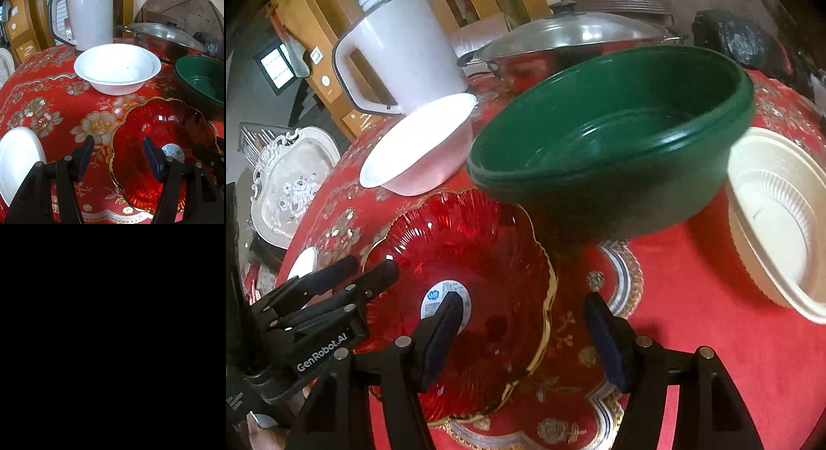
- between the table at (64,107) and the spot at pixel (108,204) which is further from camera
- The table at (64,107).
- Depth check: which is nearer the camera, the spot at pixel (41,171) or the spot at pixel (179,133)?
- The spot at pixel (41,171).
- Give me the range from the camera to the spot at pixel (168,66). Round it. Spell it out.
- Twenty-five centimetres.
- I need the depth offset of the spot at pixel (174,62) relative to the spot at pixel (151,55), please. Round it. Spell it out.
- Five centimetres.
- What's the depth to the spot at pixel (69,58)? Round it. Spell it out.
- Twenty-nine centimetres.
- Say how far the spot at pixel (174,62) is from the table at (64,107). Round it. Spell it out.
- Twenty-nine centimetres.
